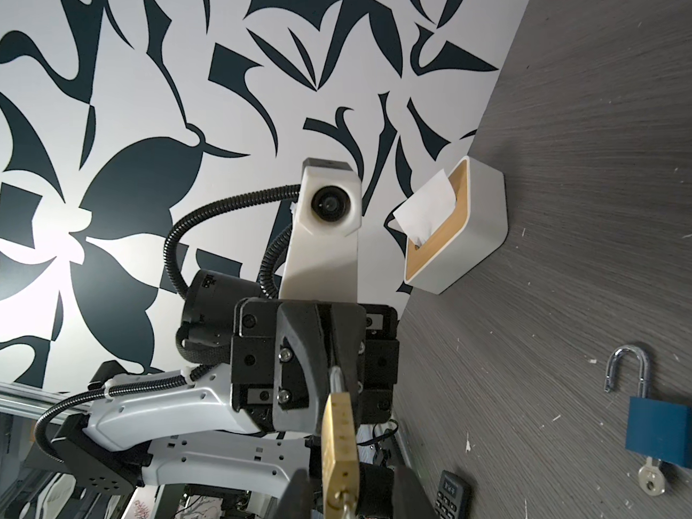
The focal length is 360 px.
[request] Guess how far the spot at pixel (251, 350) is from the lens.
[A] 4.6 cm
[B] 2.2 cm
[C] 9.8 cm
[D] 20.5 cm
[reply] [D]
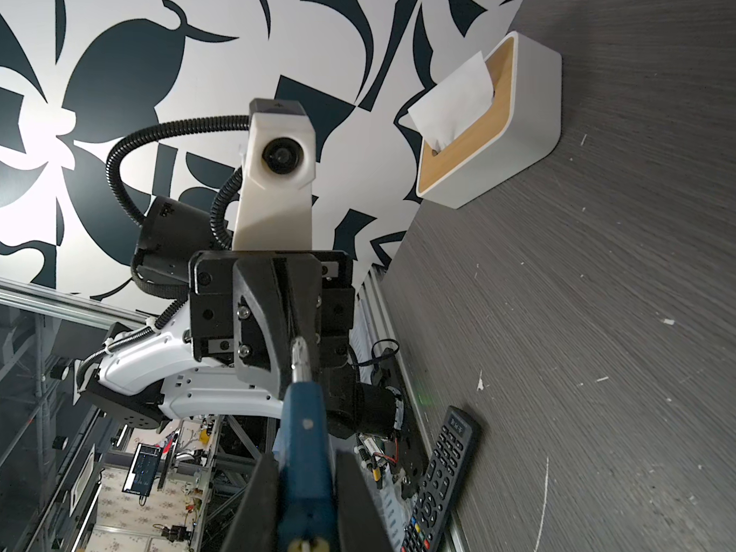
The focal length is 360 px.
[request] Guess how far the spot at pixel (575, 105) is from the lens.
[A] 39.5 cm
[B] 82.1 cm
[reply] [A]
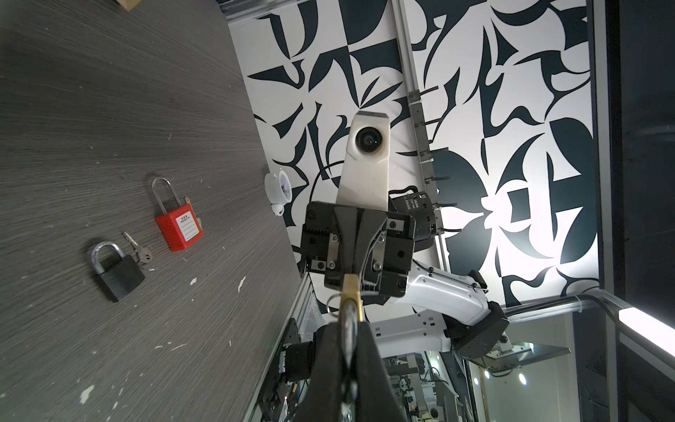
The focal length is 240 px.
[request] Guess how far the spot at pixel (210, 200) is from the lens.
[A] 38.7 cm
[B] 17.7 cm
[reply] [A]
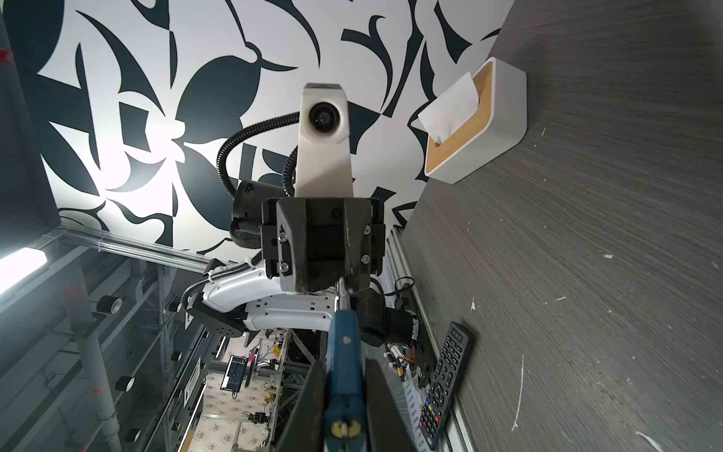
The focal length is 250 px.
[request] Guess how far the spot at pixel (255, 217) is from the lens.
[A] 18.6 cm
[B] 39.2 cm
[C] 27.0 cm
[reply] [C]
